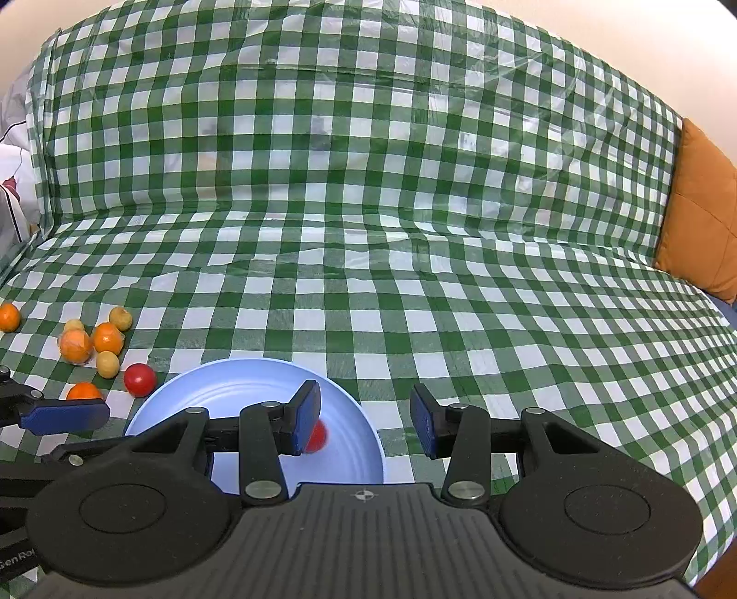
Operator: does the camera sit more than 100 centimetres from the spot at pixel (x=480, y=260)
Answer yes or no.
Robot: No.
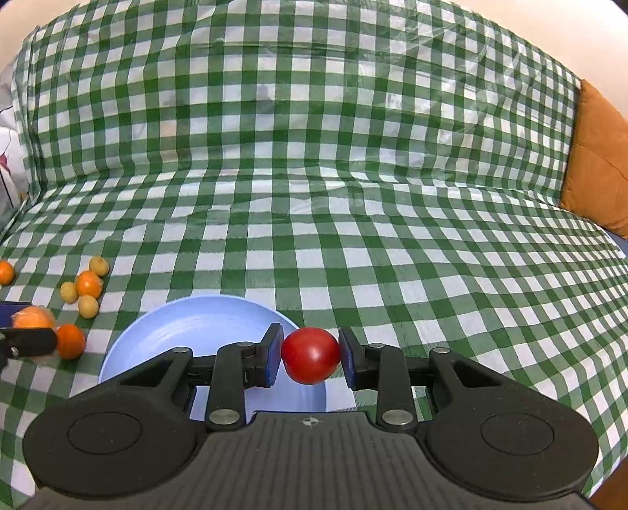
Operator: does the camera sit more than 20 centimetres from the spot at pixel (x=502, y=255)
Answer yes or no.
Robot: Yes.
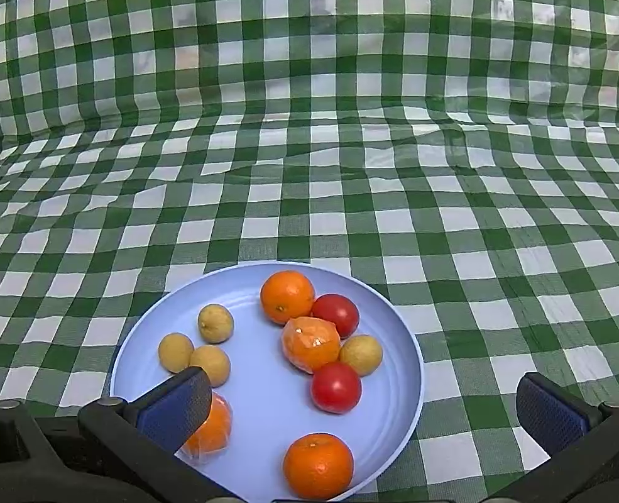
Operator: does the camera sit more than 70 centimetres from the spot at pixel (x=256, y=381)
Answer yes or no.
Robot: No.
